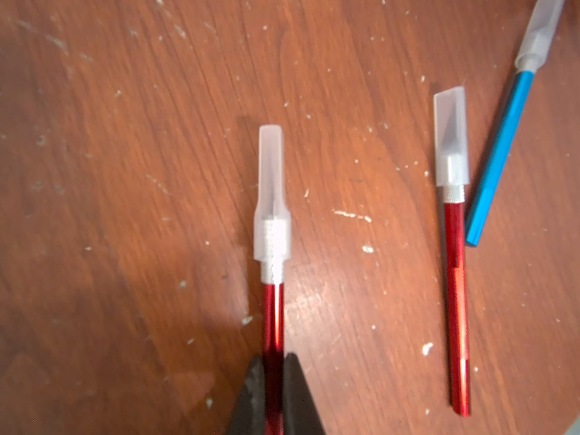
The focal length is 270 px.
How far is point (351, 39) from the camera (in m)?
0.117
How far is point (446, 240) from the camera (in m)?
0.130
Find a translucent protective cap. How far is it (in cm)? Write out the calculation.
Location: (451, 150)
Opposite edges: (449, 89), (453, 185)
Size in the image = √((453 − 449)² + (185 − 89)²) = 96 px
Real size ≈ 4.5 cm
Distance from the camera = focal length × real size ÷ size in the image = 270 × 4.5 ÷ 96 = 12.7 cm
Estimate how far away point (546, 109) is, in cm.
16.5
